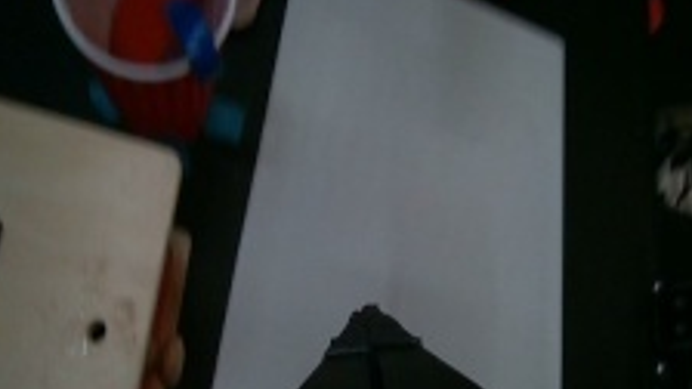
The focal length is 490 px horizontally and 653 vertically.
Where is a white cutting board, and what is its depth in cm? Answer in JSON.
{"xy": [412, 155], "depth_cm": 39.8}
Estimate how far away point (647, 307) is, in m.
0.414
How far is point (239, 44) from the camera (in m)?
0.385
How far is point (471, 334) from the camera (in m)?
0.369
